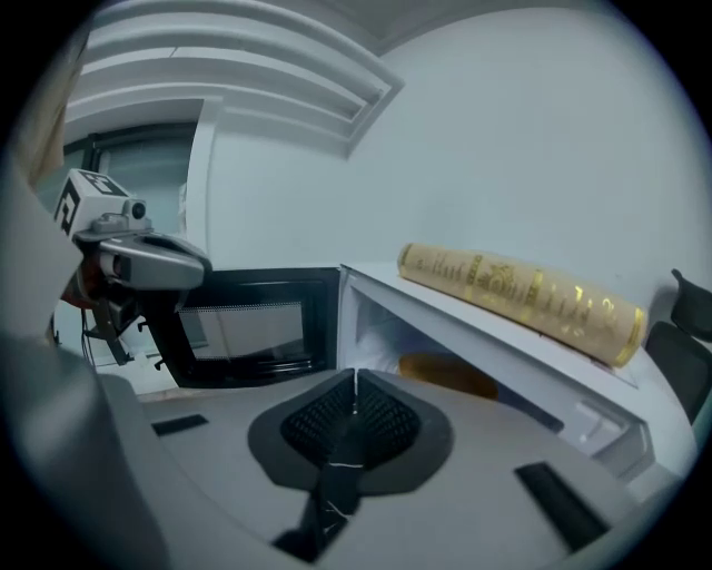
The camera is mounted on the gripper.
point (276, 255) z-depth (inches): 39.9
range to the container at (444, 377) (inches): 10.0
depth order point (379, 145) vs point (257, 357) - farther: point (379, 145)
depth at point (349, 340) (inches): 11.9
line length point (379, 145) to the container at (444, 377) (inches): 47.3
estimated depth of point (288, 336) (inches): 11.0
